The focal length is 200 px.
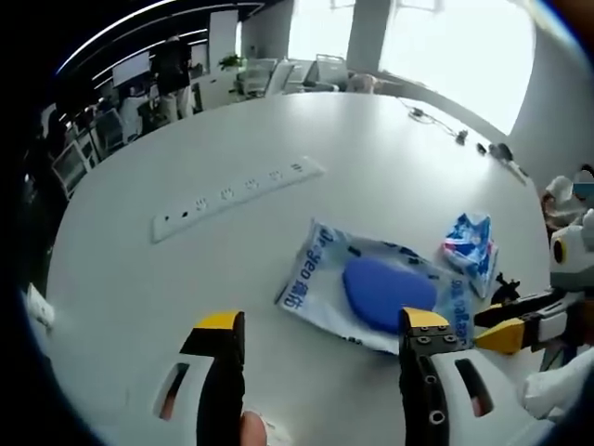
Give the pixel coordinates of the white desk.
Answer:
(140, 279)

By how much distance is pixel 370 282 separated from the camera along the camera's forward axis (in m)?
0.19

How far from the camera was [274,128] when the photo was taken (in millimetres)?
443

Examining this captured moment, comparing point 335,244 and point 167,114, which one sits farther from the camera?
point 167,114

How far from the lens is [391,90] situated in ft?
5.41

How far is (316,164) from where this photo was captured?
343mm

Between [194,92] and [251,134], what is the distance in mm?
2487

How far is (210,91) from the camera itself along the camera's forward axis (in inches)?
74.75

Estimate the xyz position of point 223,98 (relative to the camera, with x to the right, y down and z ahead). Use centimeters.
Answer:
(-133.3, -186.3, 213.1)

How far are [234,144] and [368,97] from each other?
84.2cm

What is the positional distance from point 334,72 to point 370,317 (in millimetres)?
2224

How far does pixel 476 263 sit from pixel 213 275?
32.3cm

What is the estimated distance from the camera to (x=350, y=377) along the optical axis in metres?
0.14

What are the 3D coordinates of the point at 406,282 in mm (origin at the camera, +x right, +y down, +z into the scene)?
(99, 58, 197)

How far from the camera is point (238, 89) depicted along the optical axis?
2.20 meters

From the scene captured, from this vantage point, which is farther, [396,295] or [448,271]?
[448,271]

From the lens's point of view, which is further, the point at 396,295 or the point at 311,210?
the point at 311,210

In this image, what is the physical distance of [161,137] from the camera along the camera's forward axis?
0.43m
